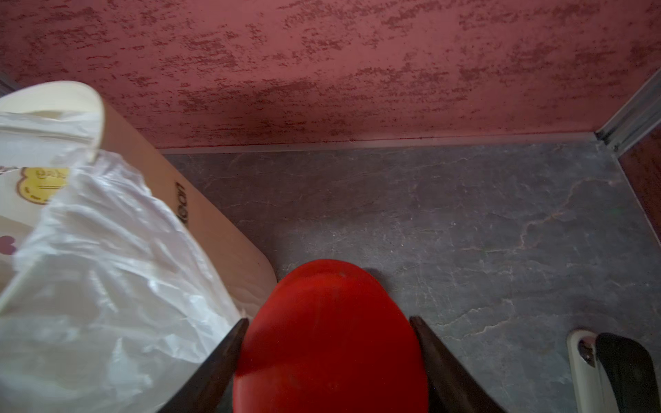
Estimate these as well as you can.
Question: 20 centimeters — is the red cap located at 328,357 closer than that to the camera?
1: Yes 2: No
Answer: 1: Yes

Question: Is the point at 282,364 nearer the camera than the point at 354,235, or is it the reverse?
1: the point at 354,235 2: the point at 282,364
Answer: 2: the point at 282,364

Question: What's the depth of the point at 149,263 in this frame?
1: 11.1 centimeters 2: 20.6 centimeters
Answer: 1: 11.1 centimeters

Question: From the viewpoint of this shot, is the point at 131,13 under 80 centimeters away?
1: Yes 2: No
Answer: 1: Yes

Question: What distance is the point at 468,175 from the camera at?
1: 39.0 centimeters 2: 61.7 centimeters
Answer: 1: 39.0 centimeters

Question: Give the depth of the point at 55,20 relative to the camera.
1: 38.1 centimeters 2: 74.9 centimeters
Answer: 1: 38.1 centimeters

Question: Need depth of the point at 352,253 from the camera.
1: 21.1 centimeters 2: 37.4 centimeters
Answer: 2: 37.4 centimeters

